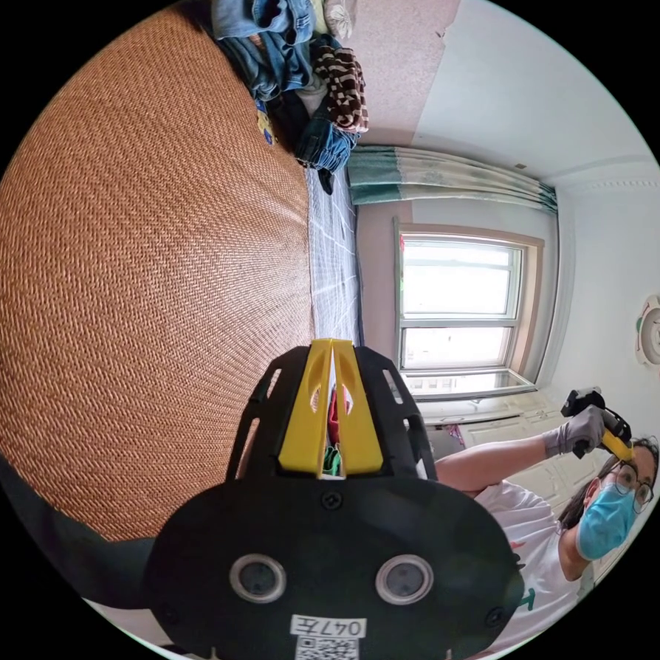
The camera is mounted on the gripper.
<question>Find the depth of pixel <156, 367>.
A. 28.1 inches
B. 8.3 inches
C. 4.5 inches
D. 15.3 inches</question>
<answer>B. 8.3 inches</answer>
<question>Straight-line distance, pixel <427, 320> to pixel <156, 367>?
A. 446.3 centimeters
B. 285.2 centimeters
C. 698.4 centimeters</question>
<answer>A. 446.3 centimeters</answer>
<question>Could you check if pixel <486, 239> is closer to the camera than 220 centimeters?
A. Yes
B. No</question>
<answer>B. No</answer>
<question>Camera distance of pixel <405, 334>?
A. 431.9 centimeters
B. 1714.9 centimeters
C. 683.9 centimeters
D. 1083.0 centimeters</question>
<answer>A. 431.9 centimeters</answer>
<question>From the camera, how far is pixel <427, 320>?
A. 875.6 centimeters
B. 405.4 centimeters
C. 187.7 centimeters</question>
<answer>B. 405.4 centimeters</answer>
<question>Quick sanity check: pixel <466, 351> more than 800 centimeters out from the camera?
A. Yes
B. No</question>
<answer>B. No</answer>
